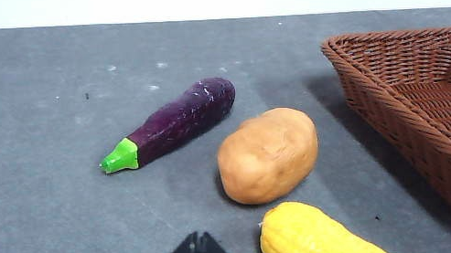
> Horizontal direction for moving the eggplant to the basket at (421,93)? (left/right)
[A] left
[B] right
B
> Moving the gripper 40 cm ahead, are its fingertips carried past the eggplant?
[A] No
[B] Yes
B
